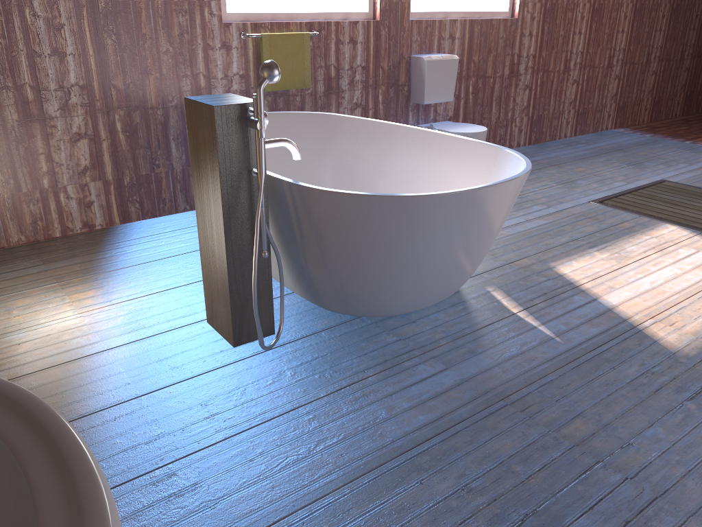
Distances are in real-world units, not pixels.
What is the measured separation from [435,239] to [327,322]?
640mm

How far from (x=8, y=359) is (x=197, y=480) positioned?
1098 mm

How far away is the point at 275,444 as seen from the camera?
6.27 ft

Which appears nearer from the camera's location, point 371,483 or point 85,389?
point 371,483

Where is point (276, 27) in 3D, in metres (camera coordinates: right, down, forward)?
(-0.49, -1.56, 4.02)

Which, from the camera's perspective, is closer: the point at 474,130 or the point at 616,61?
the point at 474,130

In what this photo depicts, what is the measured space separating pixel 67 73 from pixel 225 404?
90.7 inches

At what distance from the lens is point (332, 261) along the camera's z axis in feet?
7.91

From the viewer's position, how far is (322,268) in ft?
8.11

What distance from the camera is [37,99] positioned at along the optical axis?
3.33m

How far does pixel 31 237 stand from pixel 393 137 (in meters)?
2.18

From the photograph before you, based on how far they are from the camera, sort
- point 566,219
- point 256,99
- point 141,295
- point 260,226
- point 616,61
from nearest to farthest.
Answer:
point 256,99 < point 260,226 < point 141,295 < point 566,219 < point 616,61

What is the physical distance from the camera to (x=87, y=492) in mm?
450

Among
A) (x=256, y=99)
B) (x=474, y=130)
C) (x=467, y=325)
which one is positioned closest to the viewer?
(x=256, y=99)

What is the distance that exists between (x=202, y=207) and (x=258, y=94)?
1.77ft

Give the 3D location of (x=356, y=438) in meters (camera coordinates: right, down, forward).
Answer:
(0.02, 0.56, 1.94)

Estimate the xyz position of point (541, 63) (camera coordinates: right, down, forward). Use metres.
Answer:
(1.79, -1.88, 5.70)

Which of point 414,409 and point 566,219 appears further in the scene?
point 566,219

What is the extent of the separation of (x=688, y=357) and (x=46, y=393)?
95.3 inches

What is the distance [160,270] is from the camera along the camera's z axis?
3.15 m

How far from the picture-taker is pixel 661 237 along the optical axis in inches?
143

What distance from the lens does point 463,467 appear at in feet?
5.97

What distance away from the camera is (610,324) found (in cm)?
264
